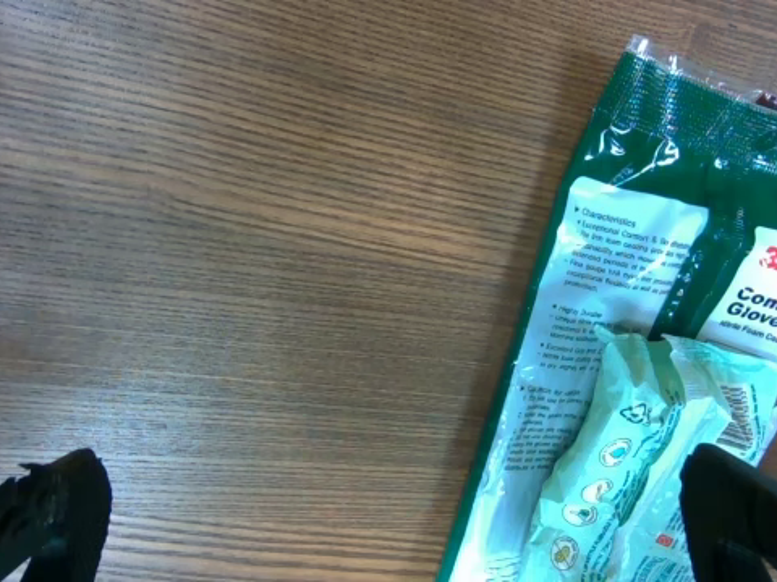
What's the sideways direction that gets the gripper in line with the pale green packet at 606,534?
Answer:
right
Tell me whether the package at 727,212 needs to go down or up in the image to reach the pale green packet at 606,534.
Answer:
down
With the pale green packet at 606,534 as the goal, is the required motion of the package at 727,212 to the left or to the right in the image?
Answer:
left
